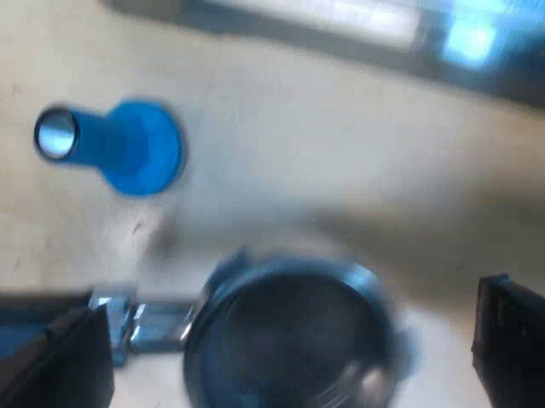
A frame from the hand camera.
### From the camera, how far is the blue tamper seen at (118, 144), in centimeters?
Around 24.0 cm.

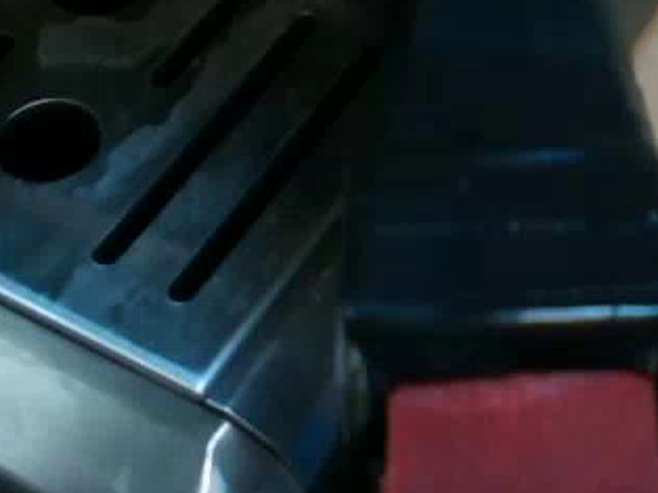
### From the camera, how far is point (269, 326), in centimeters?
Around 21.1 cm.

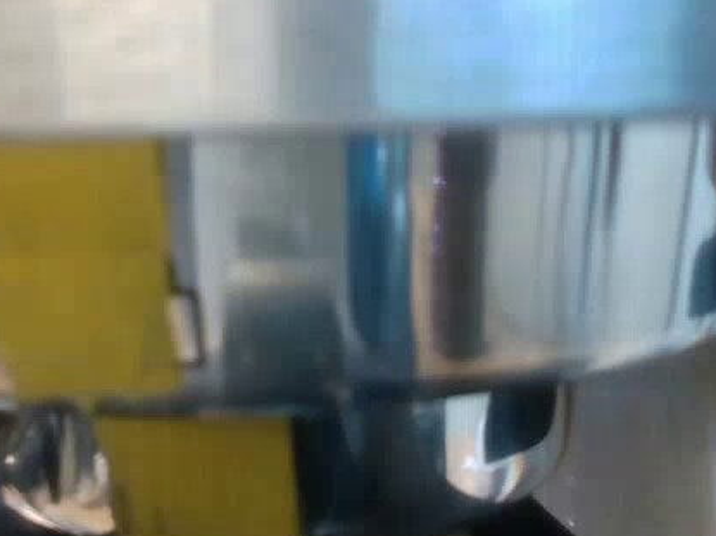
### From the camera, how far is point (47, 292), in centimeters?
Around 6.3 cm.

